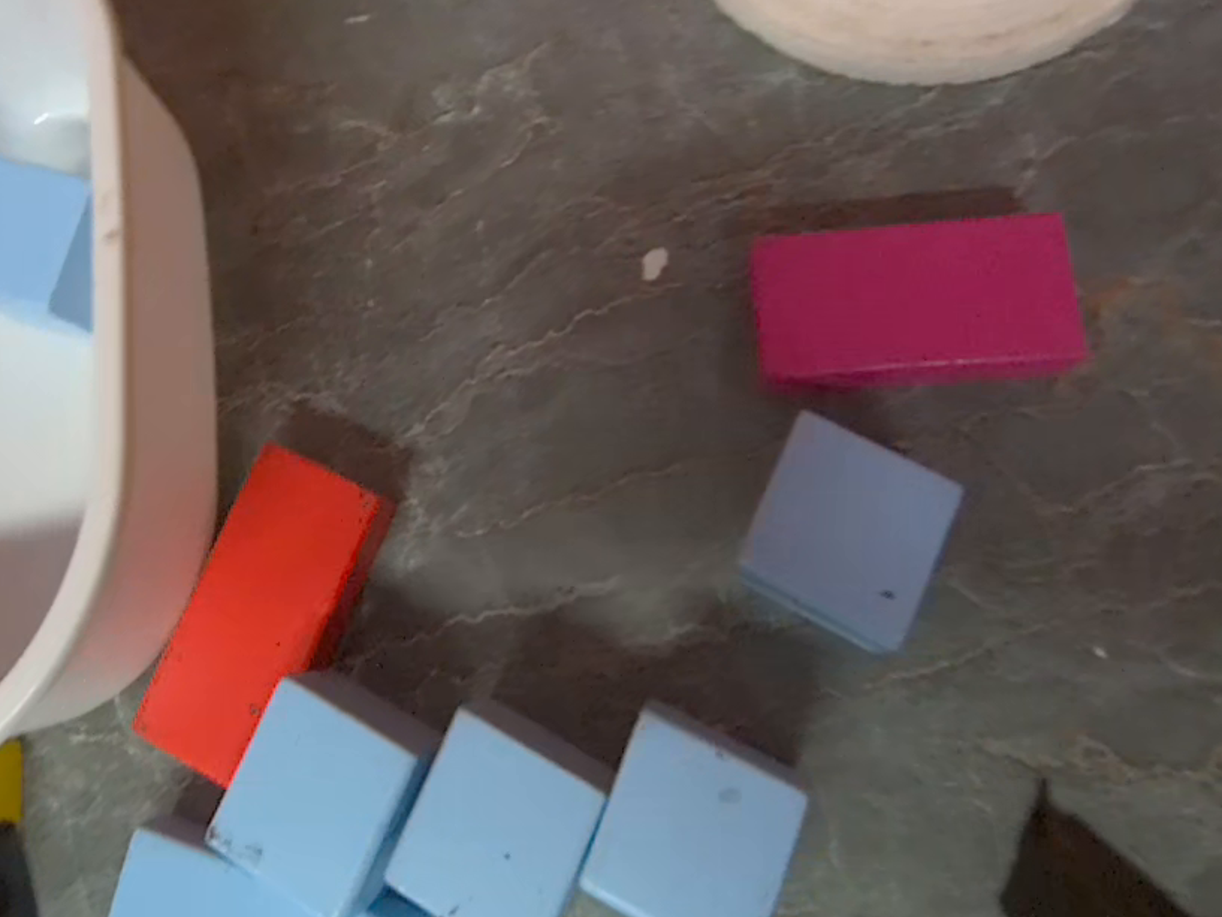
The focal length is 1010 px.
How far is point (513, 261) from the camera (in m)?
0.233
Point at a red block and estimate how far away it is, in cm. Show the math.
Position in the image: (263, 606)
Opposite edges: (194, 590), (333, 655)
Size in the image = √((333 − 194)² + (655 − 590)²) = 153 px
Actual size ≈ 3.2 cm
Distance from the camera = focal length × actual size ÷ size in the image = 1010 × 3.2 ÷ 153 = 21.1 cm
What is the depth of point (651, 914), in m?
0.167
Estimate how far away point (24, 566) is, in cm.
23.0
